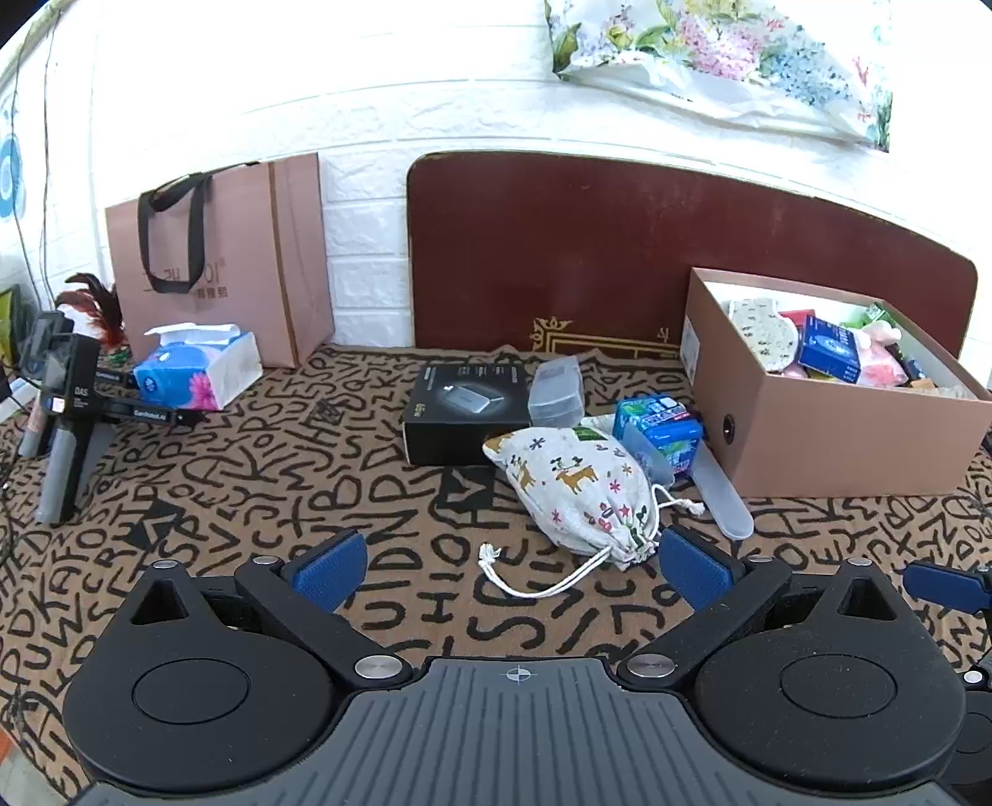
On the screen, to get to the brown board at (620,248), which vertical direction does the black carton at (462,412) need to take?
=> Up
Would you say the drawstring pouch is farther from the viewer than the pink paper bag at (242,260), or closer to the viewer?
=> Closer
To drag the brown board at (620,248) across to the blue gum box at (661,428), does it go up or down in the image?
=> Down
When the pink paper bag at (242,260) is the comparison point, does the pink open box at (837,428) sit farther from the camera or closer to it?
=> Closer
Moving the pink open box at (837,428) toward the brown board at (620,248): up or down, as seen in the picture?
=> Up
Which way along the image's horizontal axis does the drawstring pouch need to go to meet the tissue pack? Reply with left or right.
=> Left
To get to the pink open box at (837,428), what vertical direction in the photo does the pink paper bag at (242,260) need to move in?
=> Down
Which way must the tissue pack move to reach the black carton at (462,412), left or right?
=> Right
